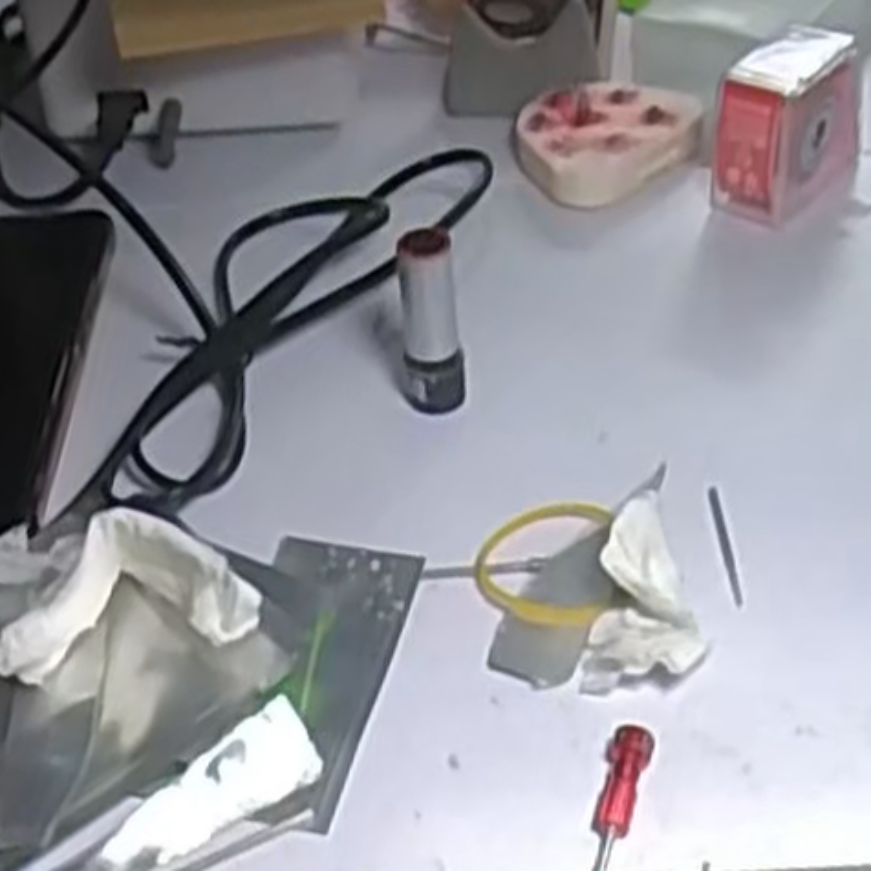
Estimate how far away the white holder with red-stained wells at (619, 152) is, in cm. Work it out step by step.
Opposite edges: (515, 153), (703, 115)
True size ≈ 7.4 cm
Apparent size = √((703 - 515)² + (153 - 115)²) = 192 px
Focal length ≈ 1430 px
Depth = focal length · true size / apparent size = 1430 · 7.4 / 192 = 55.1 cm
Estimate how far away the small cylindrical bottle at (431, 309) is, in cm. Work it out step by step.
Opposite edges: (428, 227), (432, 415)
True size ≈ 5.7 cm
Apparent size = √((432 - 428)² + (415 - 227)²) = 188 px
Depth = focal length · true size / apparent size = 1430 · 5.7 / 188 = 43.4 cm
